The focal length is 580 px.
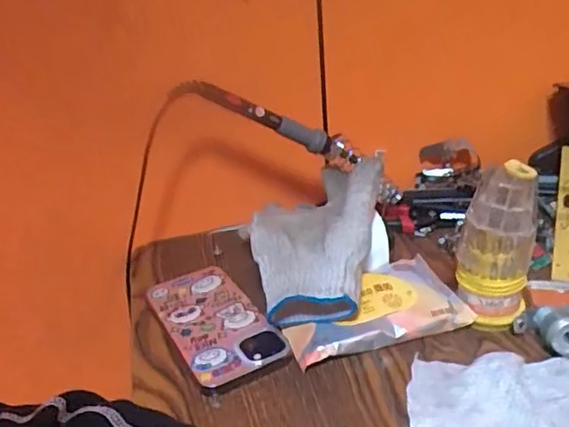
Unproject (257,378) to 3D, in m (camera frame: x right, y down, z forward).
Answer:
(-0.019, 0.115, 0.405)

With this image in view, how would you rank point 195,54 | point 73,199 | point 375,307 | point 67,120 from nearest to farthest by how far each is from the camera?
point 195,54, point 375,307, point 67,120, point 73,199

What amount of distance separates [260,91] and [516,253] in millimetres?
233

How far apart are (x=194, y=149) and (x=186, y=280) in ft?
0.44

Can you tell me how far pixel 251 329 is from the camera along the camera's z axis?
1.460 feet

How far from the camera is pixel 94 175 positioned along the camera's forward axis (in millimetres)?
557

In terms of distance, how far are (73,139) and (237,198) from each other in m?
0.20

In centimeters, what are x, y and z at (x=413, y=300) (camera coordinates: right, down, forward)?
(9.7, 6.5, 43.5)

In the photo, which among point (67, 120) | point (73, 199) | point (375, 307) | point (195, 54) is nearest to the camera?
point (195, 54)

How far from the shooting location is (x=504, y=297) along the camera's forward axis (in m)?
0.42

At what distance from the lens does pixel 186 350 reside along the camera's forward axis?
43.3 cm

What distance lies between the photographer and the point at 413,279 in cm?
47.1

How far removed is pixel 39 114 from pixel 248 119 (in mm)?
187

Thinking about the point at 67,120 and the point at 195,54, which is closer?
the point at 195,54

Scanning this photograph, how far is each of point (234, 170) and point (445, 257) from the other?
23.5 centimetres

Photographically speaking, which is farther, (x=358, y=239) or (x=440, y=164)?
(x=440, y=164)

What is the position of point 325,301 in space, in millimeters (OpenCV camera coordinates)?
(29, 63, 411)

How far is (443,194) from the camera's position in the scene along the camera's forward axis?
1.961ft

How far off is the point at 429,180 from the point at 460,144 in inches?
1.97

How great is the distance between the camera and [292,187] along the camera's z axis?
0.67 m

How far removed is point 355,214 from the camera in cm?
45.0

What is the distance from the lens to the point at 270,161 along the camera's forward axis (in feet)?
2.05

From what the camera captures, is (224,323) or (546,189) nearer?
(224,323)
